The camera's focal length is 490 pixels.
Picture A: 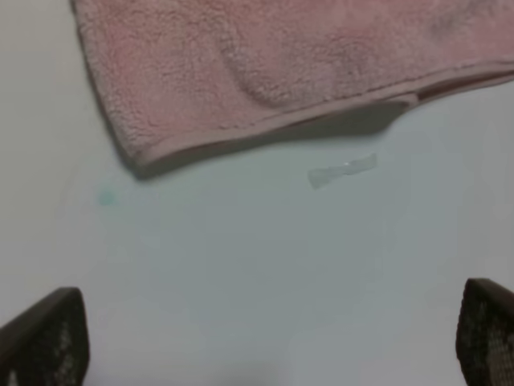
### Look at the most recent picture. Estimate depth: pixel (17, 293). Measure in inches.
about 8.7 in

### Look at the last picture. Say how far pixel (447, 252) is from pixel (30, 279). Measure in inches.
about 9.1 in

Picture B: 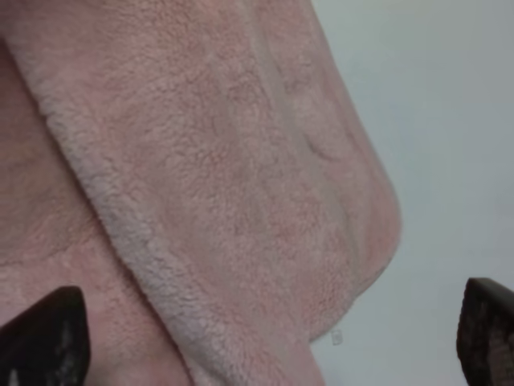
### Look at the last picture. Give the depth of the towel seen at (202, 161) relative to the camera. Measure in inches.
about 7.4 in

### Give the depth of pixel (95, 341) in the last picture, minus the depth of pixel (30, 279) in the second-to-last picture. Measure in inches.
-2.0 in

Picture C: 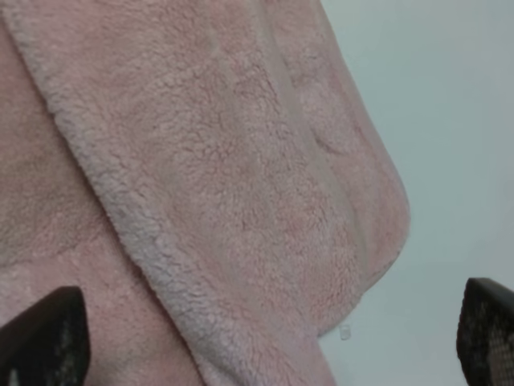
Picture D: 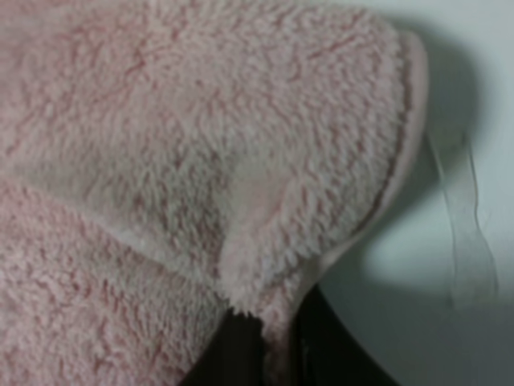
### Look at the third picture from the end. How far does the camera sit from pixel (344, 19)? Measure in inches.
about 9.6 in

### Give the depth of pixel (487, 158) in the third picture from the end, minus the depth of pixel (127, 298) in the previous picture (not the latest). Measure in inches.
3.6 in

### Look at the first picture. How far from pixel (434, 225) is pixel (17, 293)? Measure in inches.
about 8.9 in

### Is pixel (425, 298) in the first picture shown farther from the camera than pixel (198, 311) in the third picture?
yes

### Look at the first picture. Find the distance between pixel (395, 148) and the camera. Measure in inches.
about 10.9 in

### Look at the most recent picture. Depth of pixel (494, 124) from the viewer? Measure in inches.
about 4.0 in

